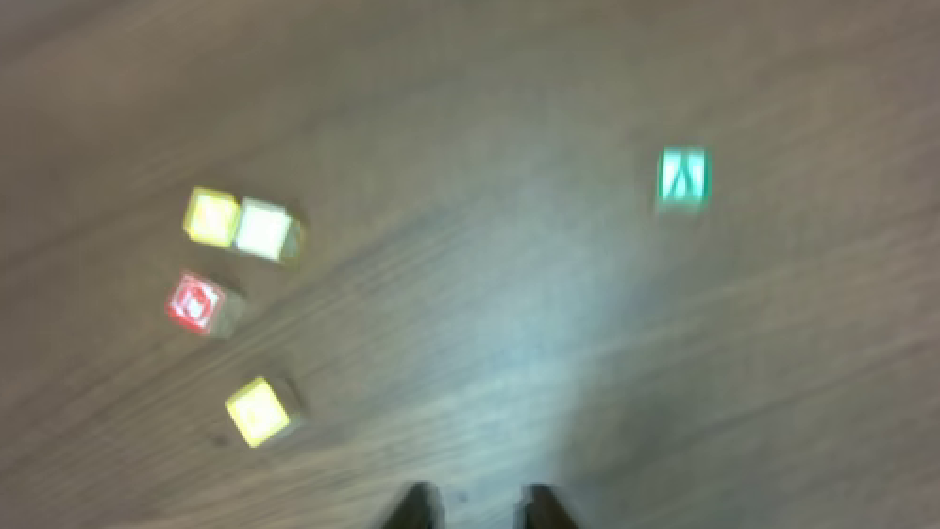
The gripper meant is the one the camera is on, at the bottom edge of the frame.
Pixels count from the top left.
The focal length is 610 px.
Do you need to move left to be aligned with the yellow cube @ <257, 410>? (yes/no)
=> Yes
What is the forward (approach-axis) distance from the jaw tips to the yellow cube @ <257, 410>?
=> 0.237m
